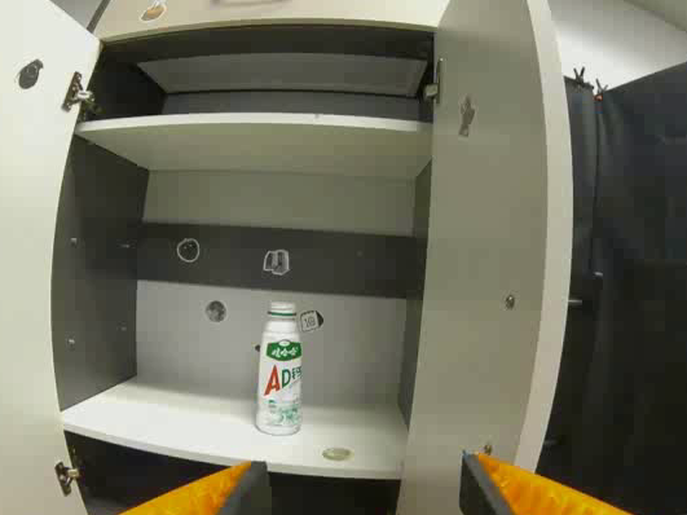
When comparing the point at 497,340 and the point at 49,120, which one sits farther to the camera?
the point at 49,120

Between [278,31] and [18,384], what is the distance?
590 mm

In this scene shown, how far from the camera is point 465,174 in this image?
324 mm

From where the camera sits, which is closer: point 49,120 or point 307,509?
point 49,120

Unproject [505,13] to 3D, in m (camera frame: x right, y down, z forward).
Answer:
(0.109, -0.194, 0.227)

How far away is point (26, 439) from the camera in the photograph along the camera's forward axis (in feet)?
1.113

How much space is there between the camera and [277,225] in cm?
73.4

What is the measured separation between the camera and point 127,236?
0.651 metres

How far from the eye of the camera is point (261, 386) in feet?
1.781

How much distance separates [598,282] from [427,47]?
888mm

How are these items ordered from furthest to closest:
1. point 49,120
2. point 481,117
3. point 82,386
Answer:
1. point 82,386
2. point 49,120
3. point 481,117

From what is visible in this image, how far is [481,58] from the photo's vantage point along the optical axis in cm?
28.3

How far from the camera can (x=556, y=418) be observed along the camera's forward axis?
103.5 centimetres

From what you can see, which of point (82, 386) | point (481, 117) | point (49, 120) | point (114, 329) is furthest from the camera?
point (114, 329)

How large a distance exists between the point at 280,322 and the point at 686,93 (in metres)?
1.199

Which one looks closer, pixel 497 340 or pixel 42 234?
pixel 497 340

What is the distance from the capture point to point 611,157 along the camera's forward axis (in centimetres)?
103.3

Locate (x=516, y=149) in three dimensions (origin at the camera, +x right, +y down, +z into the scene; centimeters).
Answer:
(10.0, -7.3, 22.1)

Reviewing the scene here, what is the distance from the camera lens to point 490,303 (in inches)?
9.74

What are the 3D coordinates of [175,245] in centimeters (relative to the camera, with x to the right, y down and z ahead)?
(-30.8, -2.8, 71.9)

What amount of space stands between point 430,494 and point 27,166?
56.0 cm

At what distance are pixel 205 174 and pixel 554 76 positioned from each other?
657 mm

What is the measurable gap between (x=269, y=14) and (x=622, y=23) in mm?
2517
